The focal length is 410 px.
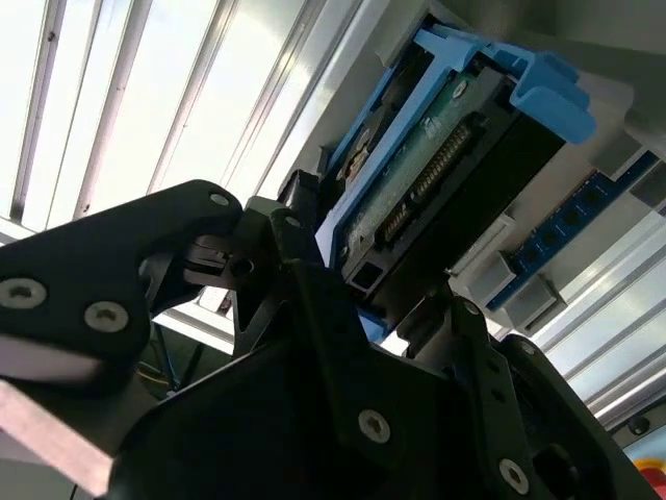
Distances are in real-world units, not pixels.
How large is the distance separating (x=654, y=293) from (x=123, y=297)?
35.9 centimetres

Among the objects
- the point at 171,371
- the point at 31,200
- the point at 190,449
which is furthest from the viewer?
the point at 171,371

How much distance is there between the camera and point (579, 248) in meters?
0.276

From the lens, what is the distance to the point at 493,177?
97 mm

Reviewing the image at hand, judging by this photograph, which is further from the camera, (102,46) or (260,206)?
(102,46)

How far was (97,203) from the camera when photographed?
0.932 feet

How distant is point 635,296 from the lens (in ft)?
0.994

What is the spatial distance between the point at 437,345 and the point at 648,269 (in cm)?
26.8

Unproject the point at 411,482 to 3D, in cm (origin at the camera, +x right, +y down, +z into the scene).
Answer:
(1.3, 3.8, 6.6)

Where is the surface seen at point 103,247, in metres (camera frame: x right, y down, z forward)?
(-0.041, 0.000, 0.074)

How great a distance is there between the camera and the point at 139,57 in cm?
23.3

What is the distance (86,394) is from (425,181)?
0.082m

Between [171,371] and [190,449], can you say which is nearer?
[190,449]

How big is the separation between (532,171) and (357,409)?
0.069 m

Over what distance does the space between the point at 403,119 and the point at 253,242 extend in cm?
6.2

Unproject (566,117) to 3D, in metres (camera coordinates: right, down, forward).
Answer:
(0.047, -0.026, 0.082)

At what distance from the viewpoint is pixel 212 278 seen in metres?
0.103

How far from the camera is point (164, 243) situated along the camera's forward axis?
0.084 metres

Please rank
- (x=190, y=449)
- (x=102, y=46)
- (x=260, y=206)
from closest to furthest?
(x=190, y=449), (x=260, y=206), (x=102, y=46)

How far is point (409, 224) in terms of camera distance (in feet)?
0.348

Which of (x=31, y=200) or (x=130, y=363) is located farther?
(x=31, y=200)

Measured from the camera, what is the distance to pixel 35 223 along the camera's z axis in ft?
0.965

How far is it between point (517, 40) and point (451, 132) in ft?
0.494
